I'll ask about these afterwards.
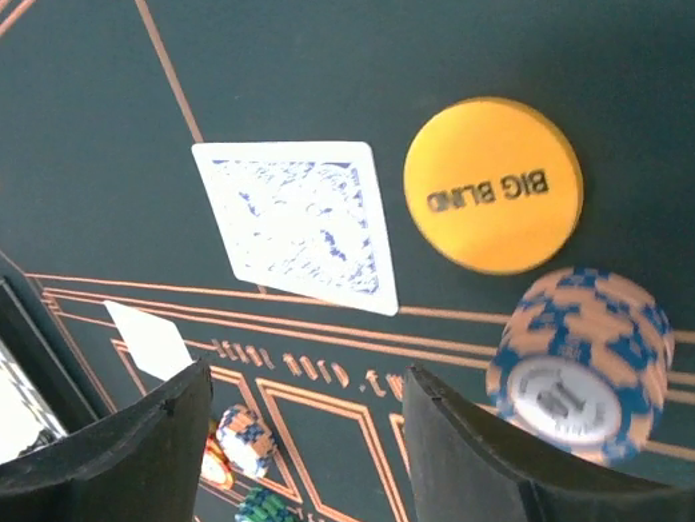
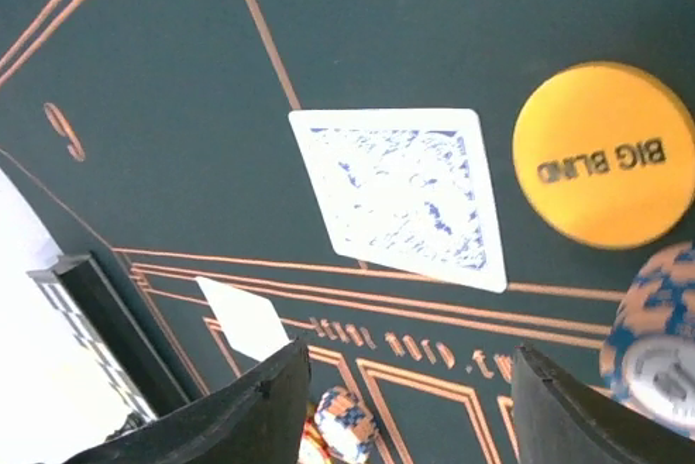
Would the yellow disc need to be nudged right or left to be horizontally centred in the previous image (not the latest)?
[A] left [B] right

A

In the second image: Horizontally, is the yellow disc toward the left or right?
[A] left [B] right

B

